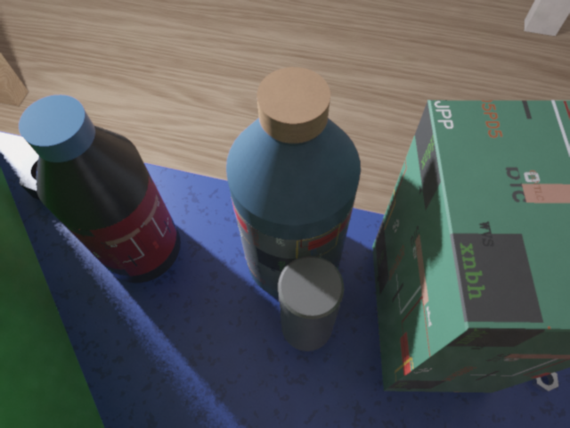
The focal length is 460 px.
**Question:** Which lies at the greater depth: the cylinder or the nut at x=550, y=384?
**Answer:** nut

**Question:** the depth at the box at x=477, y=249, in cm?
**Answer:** 16.7

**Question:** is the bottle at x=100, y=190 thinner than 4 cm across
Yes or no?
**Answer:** no

